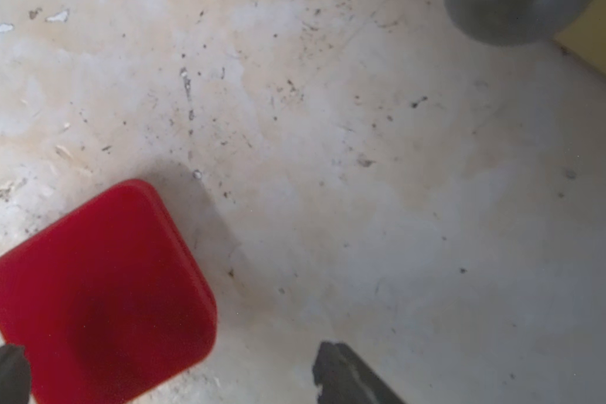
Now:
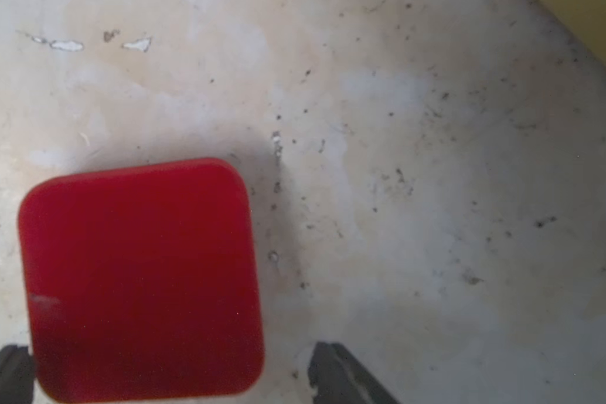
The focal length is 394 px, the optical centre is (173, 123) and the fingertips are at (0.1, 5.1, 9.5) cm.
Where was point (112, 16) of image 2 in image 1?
out of view
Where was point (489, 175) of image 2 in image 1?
[364, 71]
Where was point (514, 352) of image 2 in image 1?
[412, 218]
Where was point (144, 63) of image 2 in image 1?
[66, 31]
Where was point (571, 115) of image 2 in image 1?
[424, 8]
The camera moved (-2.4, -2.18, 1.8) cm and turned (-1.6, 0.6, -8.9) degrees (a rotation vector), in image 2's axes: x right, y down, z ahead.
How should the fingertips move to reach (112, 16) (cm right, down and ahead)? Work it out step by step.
Match in image 1: out of view, so can't triangulate
Depth by eye ≈ 11.4 cm
Right of the camera ≈ -1.8 cm
Down from the camera ≈ -2.9 cm
From the fingertips = (right, down, depth) − fingertips = (-1.8, -2.9, 11.4) − (0.1, 5.1, 9.5) = (-1.9, -8.0, 1.9) cm
Would closing now pinch that exact spot? no
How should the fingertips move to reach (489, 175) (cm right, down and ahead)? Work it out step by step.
Match in image 1: (364, 71)
Lens distortion: small
Corrected for the turn = (364, 71) rotated by (1.6, -0.6, 8.9) degrees = (366, 90)
Parallax in x = 366 − 489 = -123 px
Pixels from centre = 366 − 173 = 193 px
Depth = (focal length × move right − pixels from centre × move ahead) / parallax = (394 × (-2.4) − 193 × 1.8) / (-123) = (-945.6 − 347.4) / (-123) = -1293 / (-123) = 10.5 cm
Right of the camera = (x − centre x) × depth / focal length = (489 − 173) × 10.5 / 394 = 8.4 cm
Down from the camera = (y − centre y) × depth / focal length = (175 − 123) × 10.5 / 394 = 1.4 cm
From the fingertips = (right, down, depth) − fingertips = (8.4, 1.4, 10.5) − (0.1, 5.1, 9.5) = (8.3, -3.7, 1.0) cm
Would closing now pinch that exact spot? no
